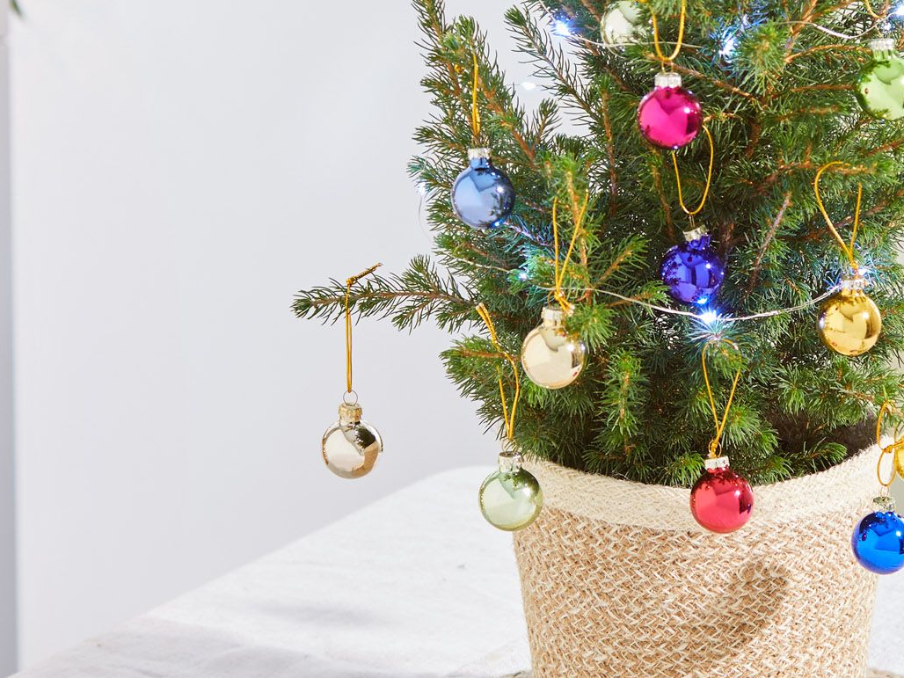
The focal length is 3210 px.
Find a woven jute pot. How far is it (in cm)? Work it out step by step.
Position in the image: (697, 637)
Edges: (532, 652), (870, 620)
Apparent size = sqrt((870 - 532)^2 + (652 - 620)^2) = 340 px
Actual size ≈ 16.2 cm
Distance = focal length * actual size / apparent size = 3210 * 16.2 / 340 = 152.9 cm
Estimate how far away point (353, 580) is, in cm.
186.7
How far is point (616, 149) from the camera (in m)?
1.551
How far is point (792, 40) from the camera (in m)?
1.487
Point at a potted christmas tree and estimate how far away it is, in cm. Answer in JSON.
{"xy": [708, 170], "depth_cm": 151.4}
